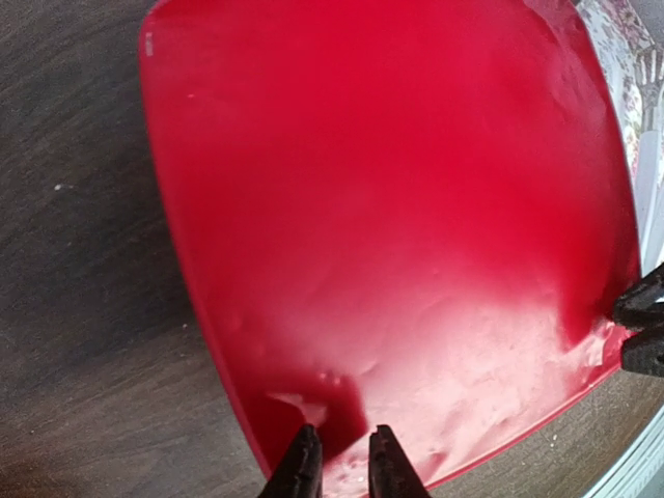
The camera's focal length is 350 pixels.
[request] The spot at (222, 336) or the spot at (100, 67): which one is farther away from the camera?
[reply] The more distant is the spot at (100, 67).
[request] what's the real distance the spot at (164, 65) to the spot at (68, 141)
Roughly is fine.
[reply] I'd say 0.09 metres.
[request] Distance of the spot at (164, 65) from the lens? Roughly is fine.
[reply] Depth: 0.08 metres.
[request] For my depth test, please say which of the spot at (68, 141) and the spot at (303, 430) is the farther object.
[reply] The spot at (68, 141) is further away.
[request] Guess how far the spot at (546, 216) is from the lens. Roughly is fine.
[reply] The depth is 0.11 metres.
